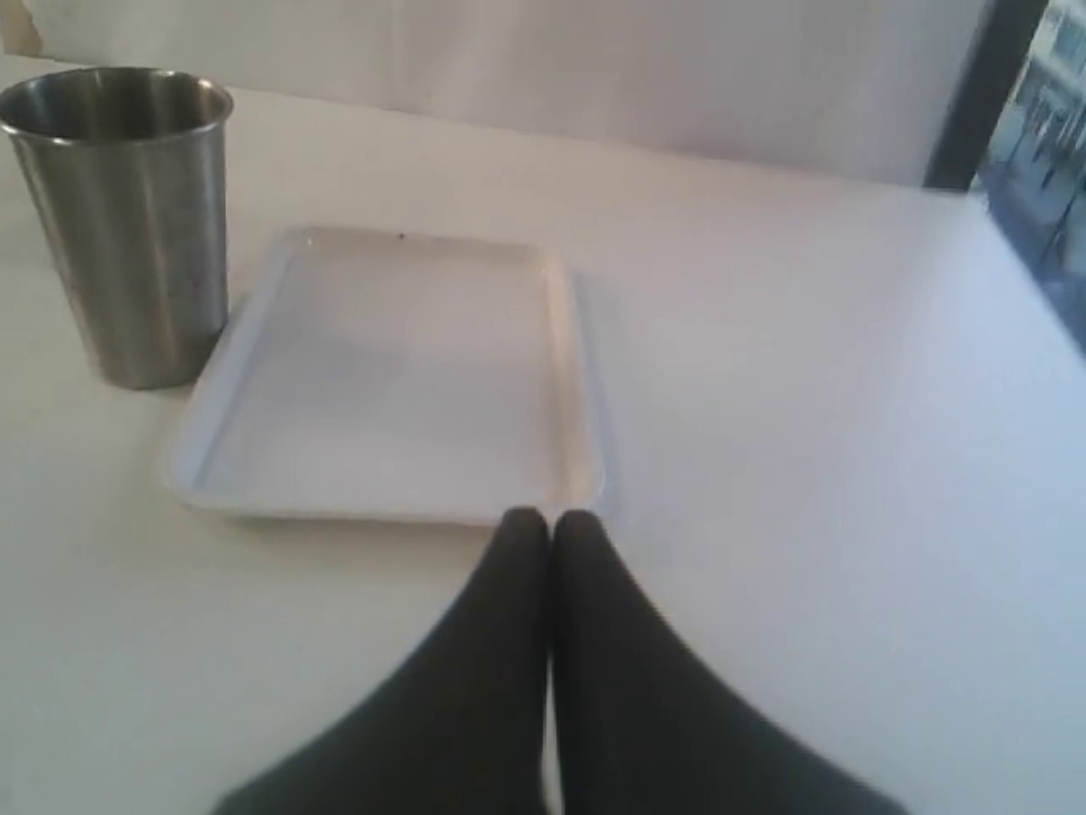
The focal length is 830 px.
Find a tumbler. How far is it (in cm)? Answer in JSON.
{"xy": [128, 221], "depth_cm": 33.0}
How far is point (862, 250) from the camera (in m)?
0.619
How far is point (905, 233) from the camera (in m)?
0.652
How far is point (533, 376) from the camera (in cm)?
43.9
